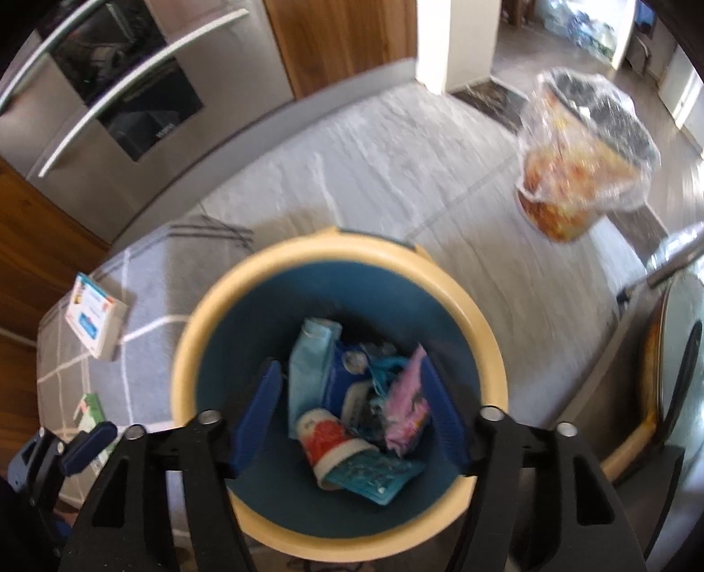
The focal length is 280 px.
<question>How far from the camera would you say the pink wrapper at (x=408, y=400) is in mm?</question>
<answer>256</answer>
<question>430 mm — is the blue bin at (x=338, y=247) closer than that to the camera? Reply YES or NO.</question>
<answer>YES.</answer>
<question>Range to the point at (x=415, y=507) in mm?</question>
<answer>159</answer>
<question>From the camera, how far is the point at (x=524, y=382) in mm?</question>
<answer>392</answer>
